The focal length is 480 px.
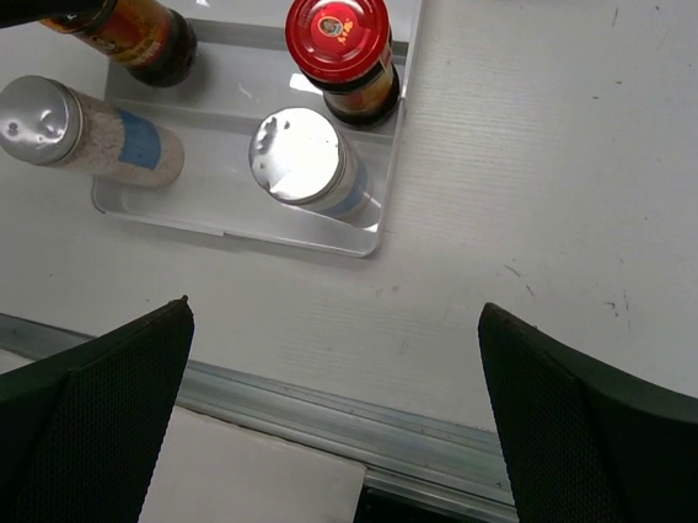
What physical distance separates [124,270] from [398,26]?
35.0 cm

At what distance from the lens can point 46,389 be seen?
8.1 cm

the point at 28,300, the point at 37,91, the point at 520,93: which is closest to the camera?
the point at 37,91

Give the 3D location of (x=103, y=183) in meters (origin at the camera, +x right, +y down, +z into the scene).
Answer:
(-0.230, -0.073, 0.450)

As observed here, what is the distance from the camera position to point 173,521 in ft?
1.528

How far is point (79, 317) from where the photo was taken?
19.29 inches

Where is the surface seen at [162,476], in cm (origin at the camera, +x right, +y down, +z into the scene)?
(-18.1, 21.0, 46.7)

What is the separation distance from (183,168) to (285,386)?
0.229 meters

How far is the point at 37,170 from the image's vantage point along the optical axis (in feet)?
1.627

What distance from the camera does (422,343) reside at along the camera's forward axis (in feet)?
1.409

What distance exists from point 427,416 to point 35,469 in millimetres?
386

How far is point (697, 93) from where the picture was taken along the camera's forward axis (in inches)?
15.20

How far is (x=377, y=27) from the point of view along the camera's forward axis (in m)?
0.294

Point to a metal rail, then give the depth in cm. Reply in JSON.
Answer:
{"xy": [329, 404], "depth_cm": 44.9}

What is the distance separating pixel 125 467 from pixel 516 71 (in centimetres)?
41.8

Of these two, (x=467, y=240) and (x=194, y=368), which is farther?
(x=194, y=368)

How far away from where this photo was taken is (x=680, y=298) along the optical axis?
390 mm

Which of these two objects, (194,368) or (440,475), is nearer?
(440,475)
